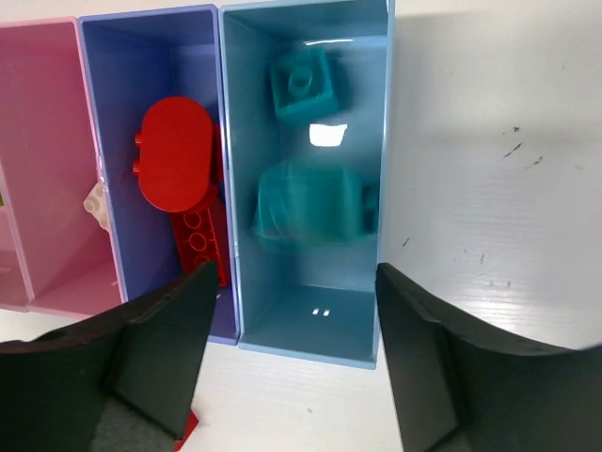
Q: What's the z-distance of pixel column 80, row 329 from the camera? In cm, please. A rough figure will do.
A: The depth is 8 cm.
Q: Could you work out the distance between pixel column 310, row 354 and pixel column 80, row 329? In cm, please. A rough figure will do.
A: Somewhere around 13 cm.
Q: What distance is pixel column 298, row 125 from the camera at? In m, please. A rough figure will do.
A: That's 0.23 m.
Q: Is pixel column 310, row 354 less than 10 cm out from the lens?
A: no
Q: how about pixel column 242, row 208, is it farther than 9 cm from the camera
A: yes
